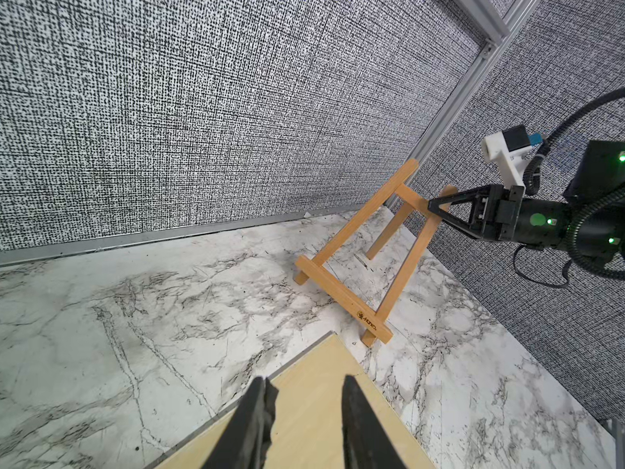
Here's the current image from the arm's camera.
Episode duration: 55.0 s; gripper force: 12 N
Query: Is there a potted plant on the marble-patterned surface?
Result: No, there isn't.
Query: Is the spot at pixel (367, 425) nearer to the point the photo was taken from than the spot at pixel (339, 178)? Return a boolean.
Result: True
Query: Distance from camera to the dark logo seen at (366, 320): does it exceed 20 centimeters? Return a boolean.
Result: True
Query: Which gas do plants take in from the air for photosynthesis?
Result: Carbon dioxide.
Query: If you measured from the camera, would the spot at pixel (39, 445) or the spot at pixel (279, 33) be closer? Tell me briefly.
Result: the spot at pixel (39, 445)
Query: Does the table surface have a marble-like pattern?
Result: Yes, it does.
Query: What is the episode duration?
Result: The episode duration is 55.0 s.
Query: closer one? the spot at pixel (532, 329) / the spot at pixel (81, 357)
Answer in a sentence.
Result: It looks like the spot at pixel (81, 357) is nearer.
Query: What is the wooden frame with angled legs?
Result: A small easel.
